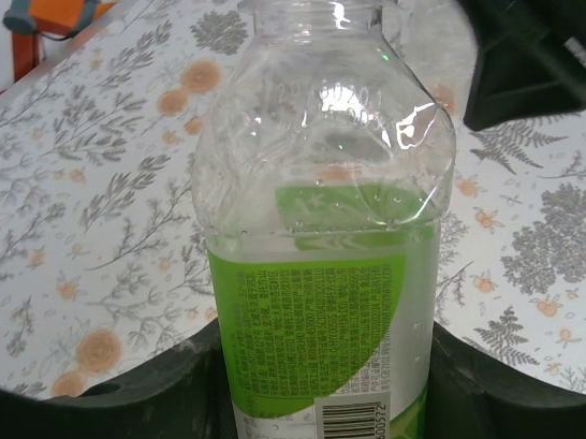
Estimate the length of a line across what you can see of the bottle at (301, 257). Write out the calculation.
Physical span ≈ 4.6 cm
Endpoints: (210, 257), (437, 257)
Span in pixels = 437 - 210 = 227 px
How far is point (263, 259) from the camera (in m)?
0.08
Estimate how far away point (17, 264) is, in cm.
40.0
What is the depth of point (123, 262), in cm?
39.7
